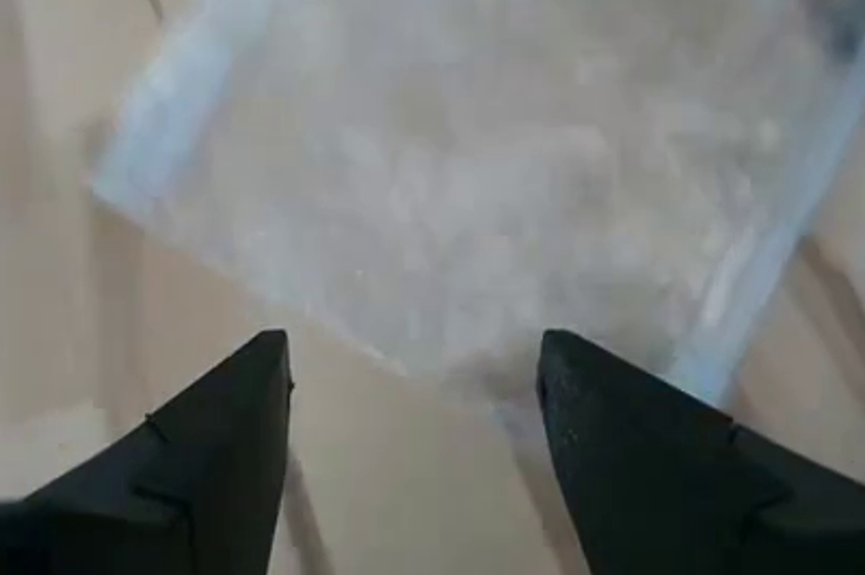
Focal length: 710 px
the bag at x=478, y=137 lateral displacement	right 0.6in
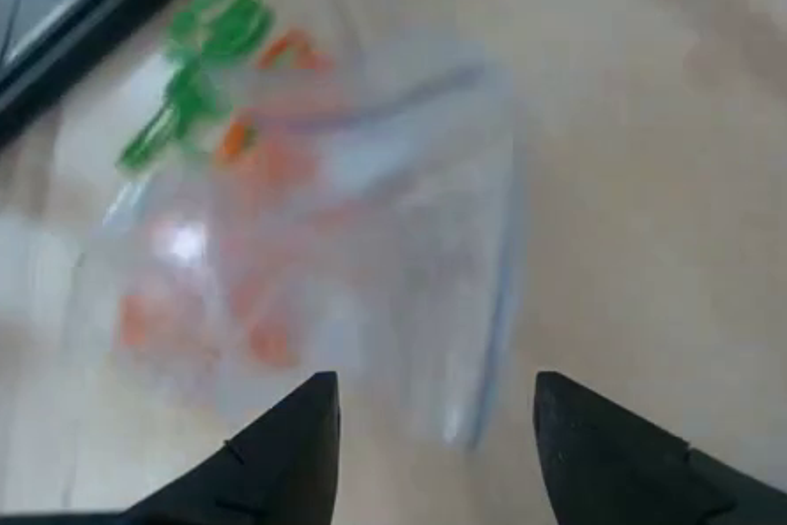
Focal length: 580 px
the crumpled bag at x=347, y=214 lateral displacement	left 1.1in
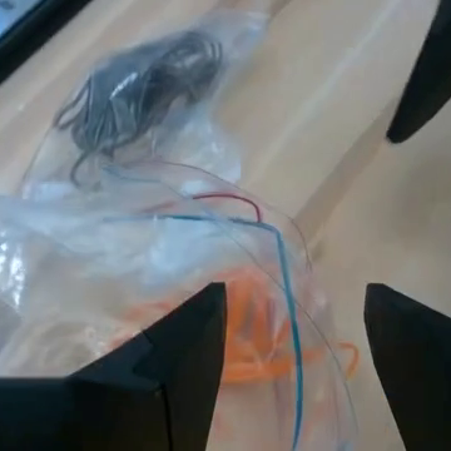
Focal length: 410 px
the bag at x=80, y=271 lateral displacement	left 3.9in
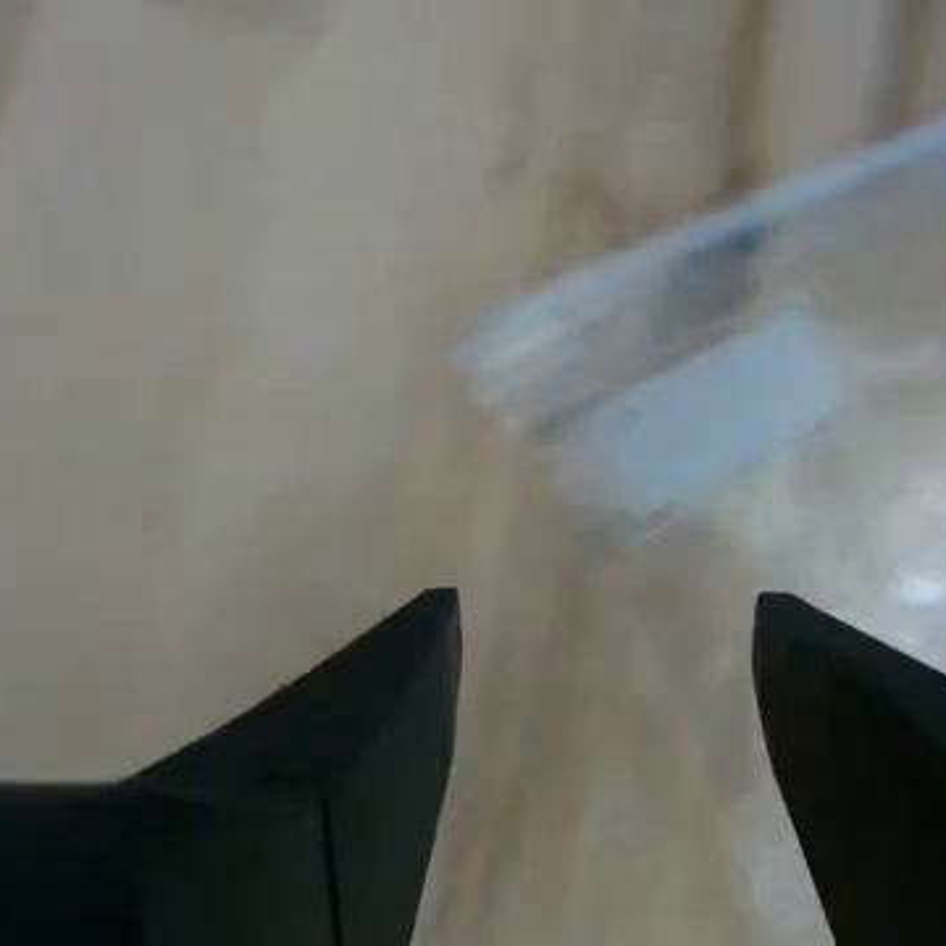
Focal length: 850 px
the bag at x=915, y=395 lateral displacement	right 2.5in
